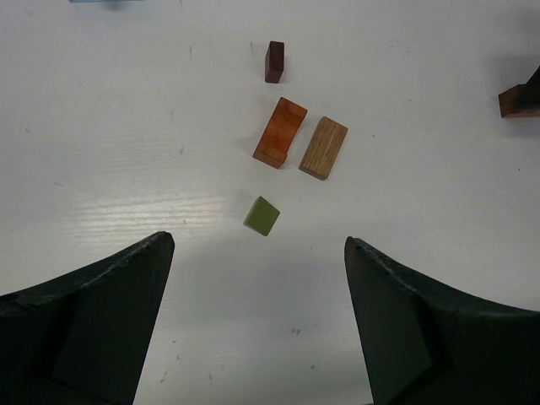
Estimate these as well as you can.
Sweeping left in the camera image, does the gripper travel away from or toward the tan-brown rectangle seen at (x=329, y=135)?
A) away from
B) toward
A)
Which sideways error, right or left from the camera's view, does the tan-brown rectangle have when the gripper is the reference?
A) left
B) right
B)
